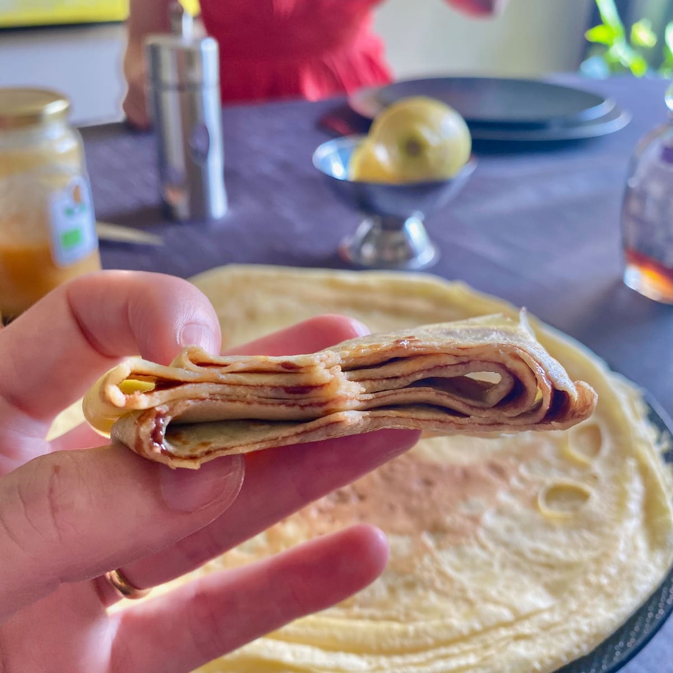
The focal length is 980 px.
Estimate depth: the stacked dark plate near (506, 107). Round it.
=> 0.88 meters
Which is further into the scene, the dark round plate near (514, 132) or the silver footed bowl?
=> The dark round plate
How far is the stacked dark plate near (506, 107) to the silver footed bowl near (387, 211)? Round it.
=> 0.26 meters
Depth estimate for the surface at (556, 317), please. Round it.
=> 0.65 meters
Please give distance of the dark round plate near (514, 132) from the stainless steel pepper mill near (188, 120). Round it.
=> 0.29 meters
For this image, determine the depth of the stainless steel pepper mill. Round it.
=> 0.71 meters
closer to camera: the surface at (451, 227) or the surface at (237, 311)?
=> The surface at (237, 311)
